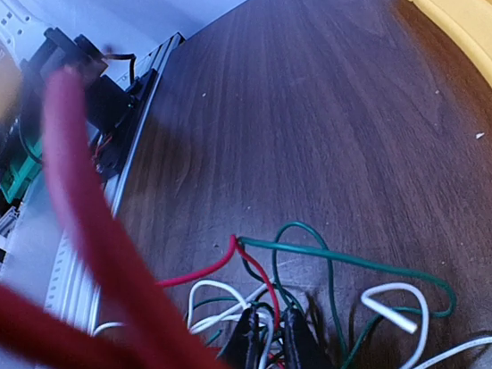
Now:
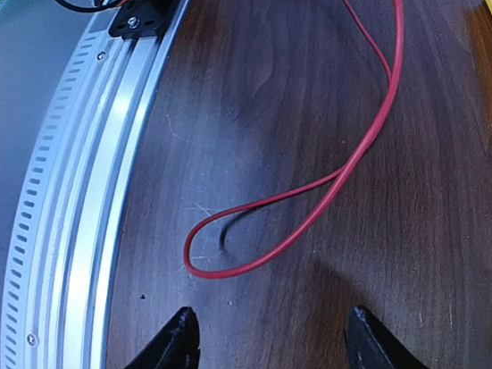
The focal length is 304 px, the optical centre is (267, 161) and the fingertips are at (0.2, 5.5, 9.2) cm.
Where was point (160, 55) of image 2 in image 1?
[119, 189]
